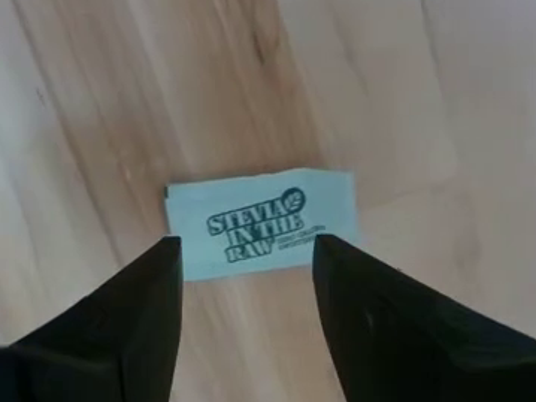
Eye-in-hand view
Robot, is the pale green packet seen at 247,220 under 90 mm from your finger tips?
yes
